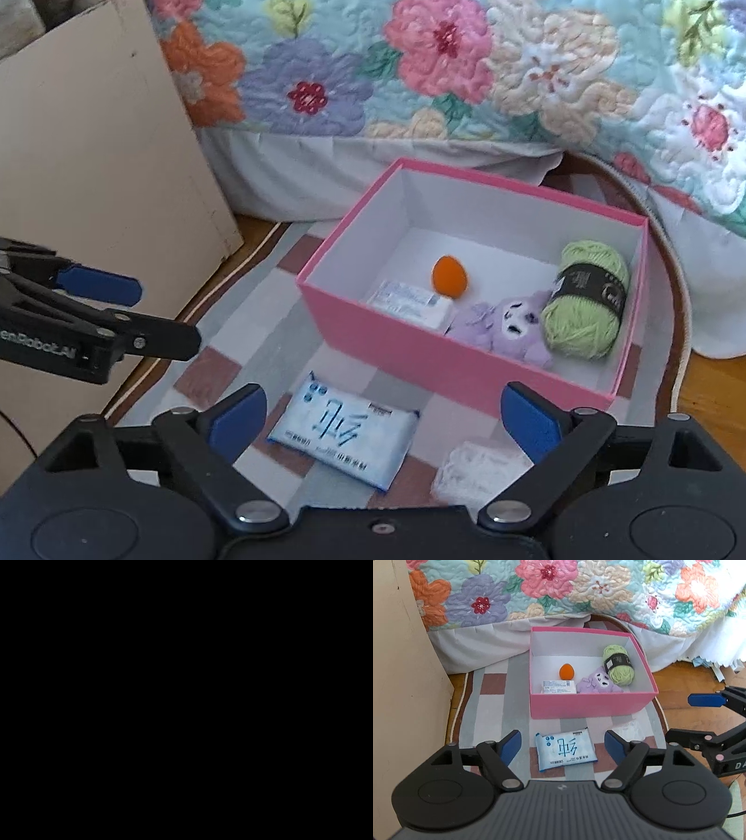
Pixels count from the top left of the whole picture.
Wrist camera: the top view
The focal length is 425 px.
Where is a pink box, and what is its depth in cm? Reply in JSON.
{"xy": [414, 349], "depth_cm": 35.1}
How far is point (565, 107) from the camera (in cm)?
34.3
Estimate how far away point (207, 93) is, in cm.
46.5
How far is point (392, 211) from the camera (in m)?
0.490
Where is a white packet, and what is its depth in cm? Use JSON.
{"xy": [411, 301], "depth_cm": 44.1}
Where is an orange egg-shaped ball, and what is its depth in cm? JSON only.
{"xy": [449, 275], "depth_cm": 44.0}
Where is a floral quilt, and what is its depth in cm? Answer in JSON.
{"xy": [499, 41], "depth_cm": 33.7}
